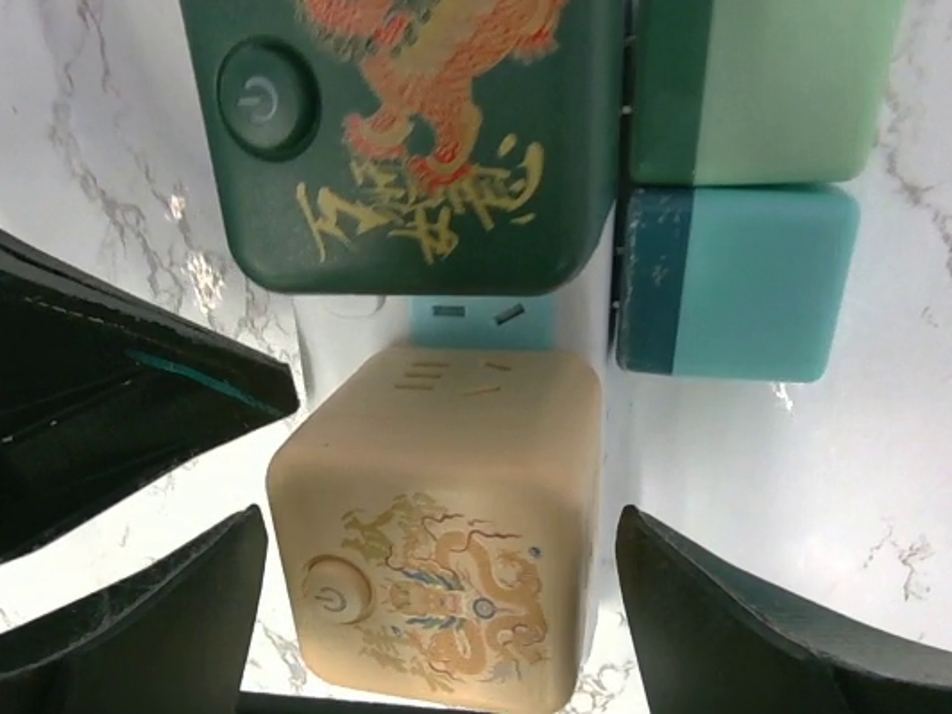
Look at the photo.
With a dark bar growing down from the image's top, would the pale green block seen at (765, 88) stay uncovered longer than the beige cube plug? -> No.
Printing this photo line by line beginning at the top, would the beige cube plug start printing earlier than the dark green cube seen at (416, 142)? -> No.
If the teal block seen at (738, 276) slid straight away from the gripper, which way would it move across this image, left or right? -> Right.
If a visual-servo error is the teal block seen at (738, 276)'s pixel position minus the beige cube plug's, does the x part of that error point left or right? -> Right.
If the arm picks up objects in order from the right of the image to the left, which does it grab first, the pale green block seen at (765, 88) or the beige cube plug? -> The pale green block.
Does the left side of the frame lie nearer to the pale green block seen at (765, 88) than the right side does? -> No.
